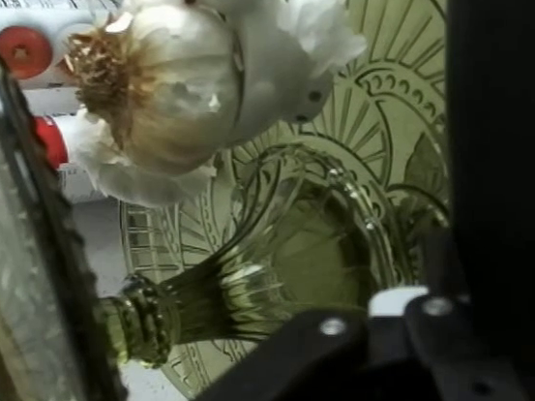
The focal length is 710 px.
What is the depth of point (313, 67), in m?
0.22
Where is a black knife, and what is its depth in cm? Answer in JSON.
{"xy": [516, 52], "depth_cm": 13.6}
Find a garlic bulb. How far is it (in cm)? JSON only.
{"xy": [174, 80], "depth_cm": 19.7}
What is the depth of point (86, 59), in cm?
21.3
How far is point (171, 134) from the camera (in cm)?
20.4
